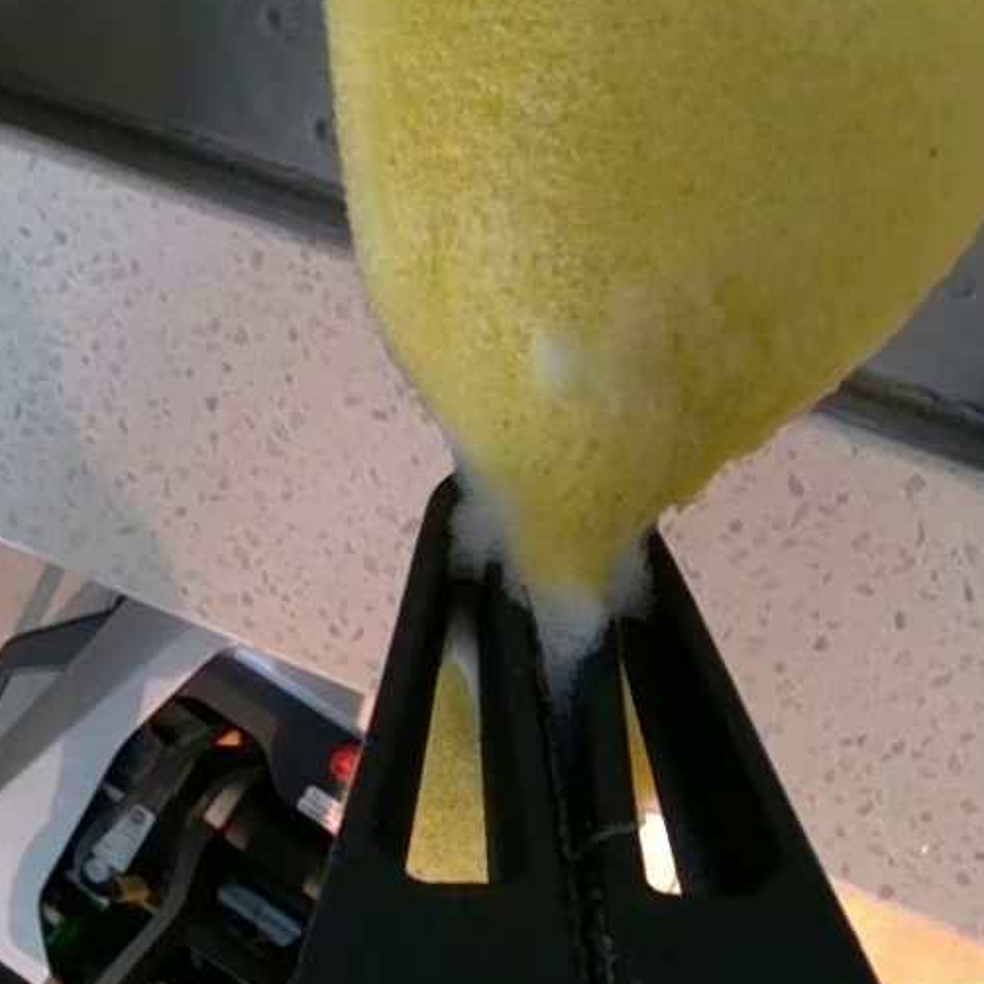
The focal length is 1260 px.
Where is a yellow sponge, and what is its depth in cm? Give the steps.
Location: (694, 50)
Edge pixels: (354, 226), (977, 226)
Apparent span = 977 - 354 = 623 px
Real span: about 4.9 cm
Distance from the camera = focal length * real span / apparent span = 1260 * 4.9 / 623 = 9.9 cm
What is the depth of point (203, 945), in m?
1.012
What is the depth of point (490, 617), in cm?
10.4
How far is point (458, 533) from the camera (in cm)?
10.6
